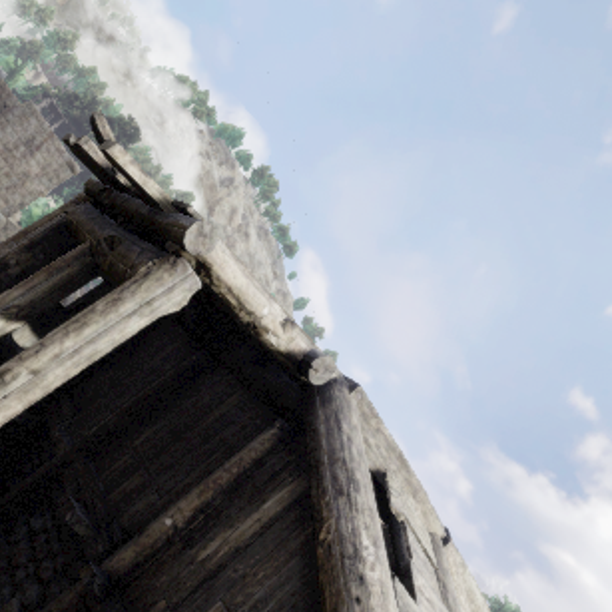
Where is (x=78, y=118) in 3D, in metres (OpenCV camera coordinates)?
(-27.33, -22.09, 76.72)

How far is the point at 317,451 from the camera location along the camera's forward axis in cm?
592

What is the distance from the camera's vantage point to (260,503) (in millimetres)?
5939

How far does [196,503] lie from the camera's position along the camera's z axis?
6.16 metres

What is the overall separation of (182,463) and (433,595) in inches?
118

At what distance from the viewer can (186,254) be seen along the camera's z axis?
19.0 ft

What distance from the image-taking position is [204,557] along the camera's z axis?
18.6 feet

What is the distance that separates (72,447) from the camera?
804cm

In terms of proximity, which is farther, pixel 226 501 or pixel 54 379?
pixel 226 501

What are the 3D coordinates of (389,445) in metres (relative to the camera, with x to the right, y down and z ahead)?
(0.92, 1.59, 7.14)

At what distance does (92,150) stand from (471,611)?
7711 millimetres

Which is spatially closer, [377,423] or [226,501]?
[226,501]

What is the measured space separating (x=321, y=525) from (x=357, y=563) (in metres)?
0.52

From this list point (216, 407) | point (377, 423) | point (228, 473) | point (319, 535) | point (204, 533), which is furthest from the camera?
point (216, 407)

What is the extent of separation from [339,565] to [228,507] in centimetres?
169

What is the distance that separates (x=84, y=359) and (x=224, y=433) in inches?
84.1

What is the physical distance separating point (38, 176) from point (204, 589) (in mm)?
32114

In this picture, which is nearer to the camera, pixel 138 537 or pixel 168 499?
pixel 138 537

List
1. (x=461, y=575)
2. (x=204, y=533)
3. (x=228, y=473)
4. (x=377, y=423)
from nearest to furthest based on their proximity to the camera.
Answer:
1. (x=204, y=533)
2. (x=228, y=473)
3. (x=377, y=423)
4. (x=461, y=575)

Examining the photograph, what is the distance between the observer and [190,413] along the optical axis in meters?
7.75

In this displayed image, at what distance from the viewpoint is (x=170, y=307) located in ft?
19.2

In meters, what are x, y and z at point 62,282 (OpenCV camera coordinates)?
(-2.88, -0.26, 7.41)
